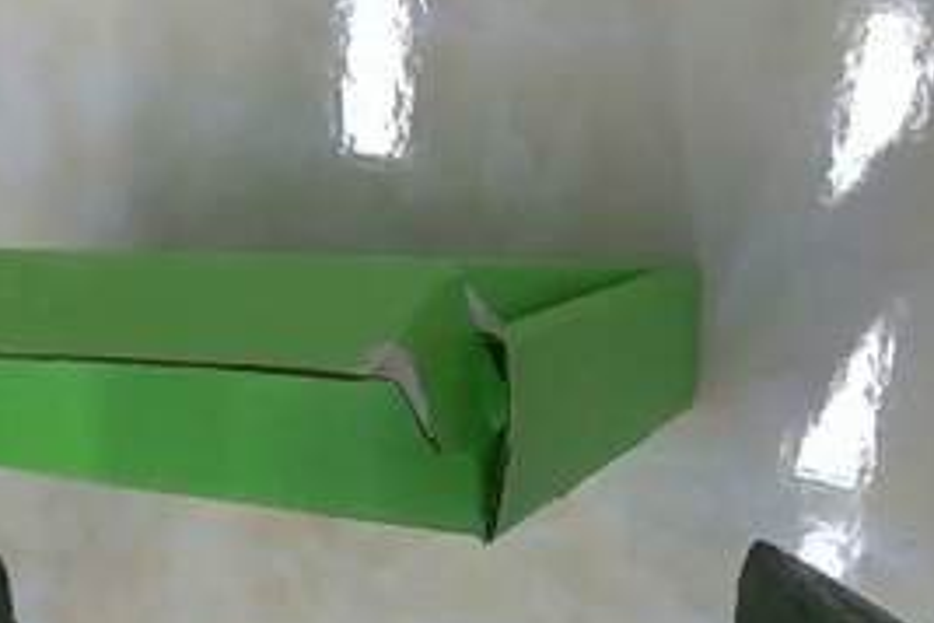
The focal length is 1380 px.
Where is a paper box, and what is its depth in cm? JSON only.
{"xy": [379, 390], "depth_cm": 16.2}
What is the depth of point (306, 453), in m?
0.172
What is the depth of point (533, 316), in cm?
17.2
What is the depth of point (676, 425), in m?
0.237
